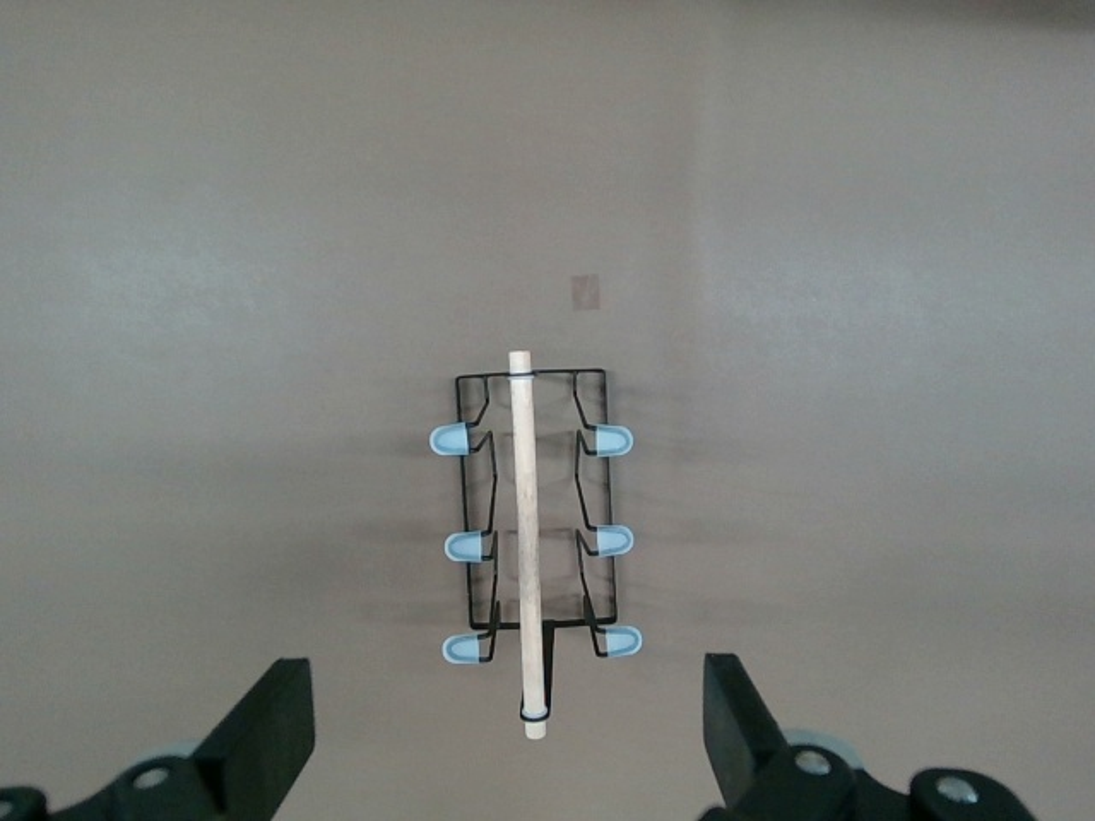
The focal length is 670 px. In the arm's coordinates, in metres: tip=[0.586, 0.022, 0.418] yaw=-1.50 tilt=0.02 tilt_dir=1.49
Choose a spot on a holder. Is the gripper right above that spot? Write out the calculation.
Holder: at (615, 541)
Going straight down, the gripper lands at: (553, 447)
Gap right in the image: about 0.044 m
Gap up in the image: about -0.045 m
Image right, in the arm's axes = (cos(yaw), sin(yaw)) = (cos(-1.50), sin(-1.50)) = (0.071, -0.997)
Image up, in the arm's axes = (-sin(yaw), cos(yaw)) = (0.997, 0.071)
Move = gap right * image right + gap up * image up = 0.044 * (0.071, -0.997) + (-0.045) * (0.997, 0.071) = (-0.042, -0.047) m
New position = tip + move = (0.586, 0.022) + (-0.042, -0.047) = (0.544, -0.025) m
Distance to move = sqrt((-0.042)^2 + (-0.047)^2) = 0.063 m
Lined up (within 0.02 m)? 0.063 >= 0.02, so no
